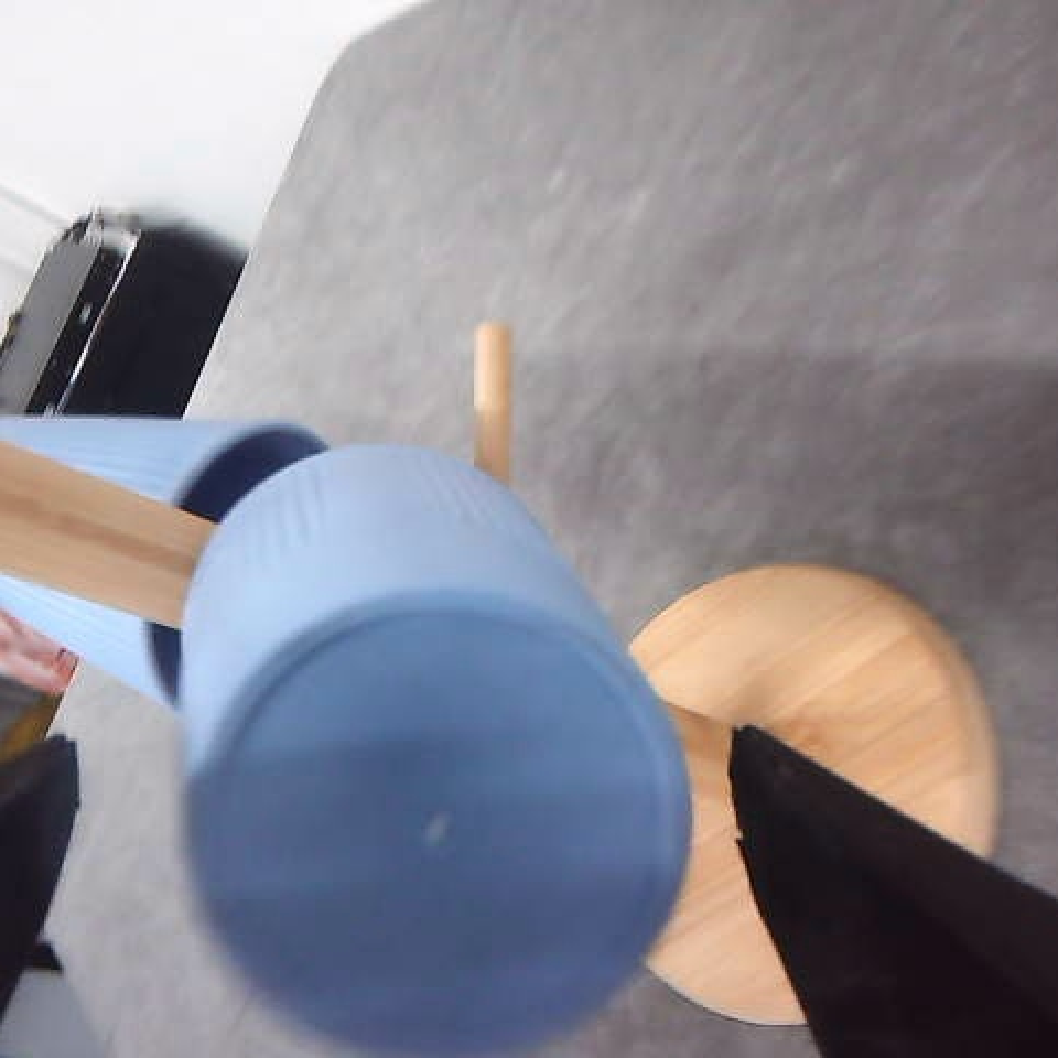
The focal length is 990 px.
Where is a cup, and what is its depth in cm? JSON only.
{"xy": [437, 787], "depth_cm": 10.6}
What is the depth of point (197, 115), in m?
1.294
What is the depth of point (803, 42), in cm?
45.3
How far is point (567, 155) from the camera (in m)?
0.575
